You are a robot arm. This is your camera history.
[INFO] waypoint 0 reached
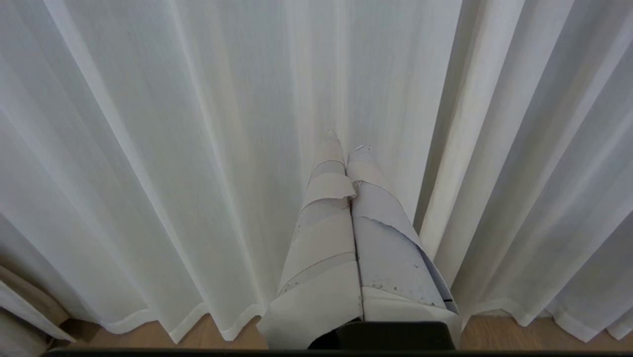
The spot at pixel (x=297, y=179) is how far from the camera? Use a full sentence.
The spot at pixel (x=297, y=179) appears at a camera distance of 68.6 centimetres.
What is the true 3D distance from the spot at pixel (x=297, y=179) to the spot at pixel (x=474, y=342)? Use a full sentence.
distance from the spot at pixel (x=297, y=179) to the spot at pixel (x=474, y=342) is roughly 87.9 centimetres
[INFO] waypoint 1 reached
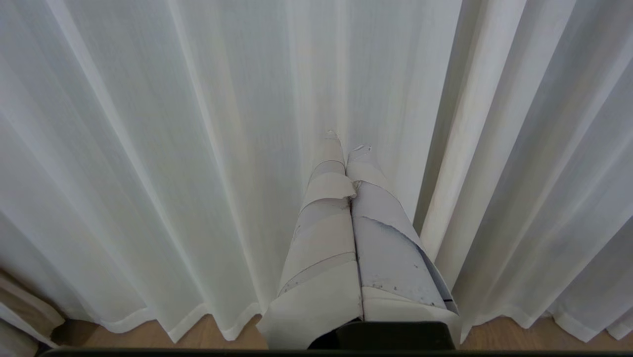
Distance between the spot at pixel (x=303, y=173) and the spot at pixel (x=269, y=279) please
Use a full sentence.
The vector from the spot at pixel (x=303, y=173) to the spot at pixel (x=269, y=279) has a length of 38.8 centimetres.
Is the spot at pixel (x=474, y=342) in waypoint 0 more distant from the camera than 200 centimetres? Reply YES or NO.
NO
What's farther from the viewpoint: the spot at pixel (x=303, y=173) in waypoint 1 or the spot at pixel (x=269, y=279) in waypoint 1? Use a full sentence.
Of the spot at pixel (x=303, y=173) in waypoint 1 and the spot at pixel (x=269, y=279) in waypoint 1, the camera is farther from the spot at pixel (x=269, y=279) in waypoint 1.
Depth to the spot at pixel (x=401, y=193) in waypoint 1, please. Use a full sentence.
The z-distance from the camera to the spot at pixel (x=401, y=193) in waypoint 1 is 67.9 centimetres.
